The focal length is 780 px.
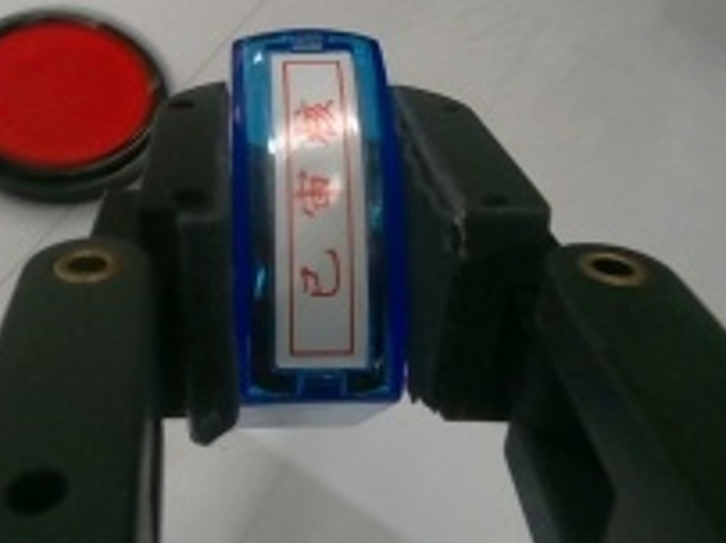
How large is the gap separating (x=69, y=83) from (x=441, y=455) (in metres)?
0.154

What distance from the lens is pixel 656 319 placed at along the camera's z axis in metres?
0.076

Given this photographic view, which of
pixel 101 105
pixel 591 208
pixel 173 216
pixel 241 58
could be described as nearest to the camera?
pixel 173 216

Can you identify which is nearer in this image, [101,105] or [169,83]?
[101,105]

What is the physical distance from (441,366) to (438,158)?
2.5 cm

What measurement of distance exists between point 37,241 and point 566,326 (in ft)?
0.576

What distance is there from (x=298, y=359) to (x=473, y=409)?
0.023 metres

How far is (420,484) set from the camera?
213 millimetres

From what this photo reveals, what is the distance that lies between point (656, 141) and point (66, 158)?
0.212m

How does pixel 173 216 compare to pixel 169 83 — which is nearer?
pixel 173 216

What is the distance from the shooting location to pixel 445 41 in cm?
29.6

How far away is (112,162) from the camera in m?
0.217

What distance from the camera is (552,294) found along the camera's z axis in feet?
0.267

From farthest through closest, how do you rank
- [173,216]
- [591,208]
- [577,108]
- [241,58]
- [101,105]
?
[577,108] > [591,208] > [101,105] > [241,58] > [173,216]

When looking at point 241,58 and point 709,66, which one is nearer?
point 241,58

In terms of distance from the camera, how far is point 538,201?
9.0 centimetres

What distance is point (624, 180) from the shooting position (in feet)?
0.943

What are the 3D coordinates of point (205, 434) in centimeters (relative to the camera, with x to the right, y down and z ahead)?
(-2.0, 2.1, 9.8)

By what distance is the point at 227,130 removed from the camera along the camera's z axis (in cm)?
10.3

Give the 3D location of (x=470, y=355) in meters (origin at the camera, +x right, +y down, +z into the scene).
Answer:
(0.012, 0.010, 0.094)

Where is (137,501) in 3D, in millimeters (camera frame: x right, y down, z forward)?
(-16, 16, 53)

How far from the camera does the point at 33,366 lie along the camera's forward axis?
63 mm

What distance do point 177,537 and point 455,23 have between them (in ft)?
0.700
